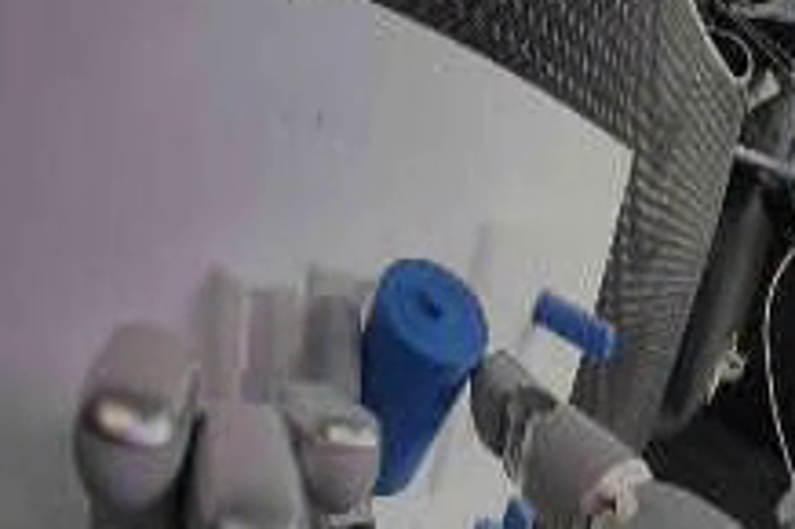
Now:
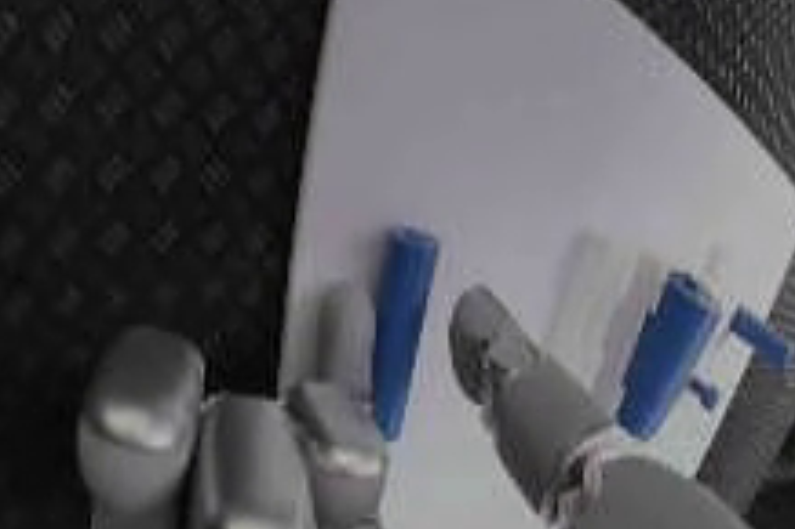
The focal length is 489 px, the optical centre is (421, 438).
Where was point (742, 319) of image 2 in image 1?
[549, 309]
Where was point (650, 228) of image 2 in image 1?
[358, 237]
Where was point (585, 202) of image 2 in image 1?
[212, 241]
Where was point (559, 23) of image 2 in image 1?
[84, 10]
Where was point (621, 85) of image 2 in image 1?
[235, 57]
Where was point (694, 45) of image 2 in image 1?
out of view
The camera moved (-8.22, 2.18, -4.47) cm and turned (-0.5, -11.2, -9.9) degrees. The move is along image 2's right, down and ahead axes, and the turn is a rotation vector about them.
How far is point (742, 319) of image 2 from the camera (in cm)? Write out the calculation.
Same point in image 1: (549, 309)
Lens distortion: too large to triangulate
Depth ≈ 26.5 cm
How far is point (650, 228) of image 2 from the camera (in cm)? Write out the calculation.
Same point in image 1: (358, 237)
Lens distortion: too large to triangulate
Depth ≈ 19.3 cm
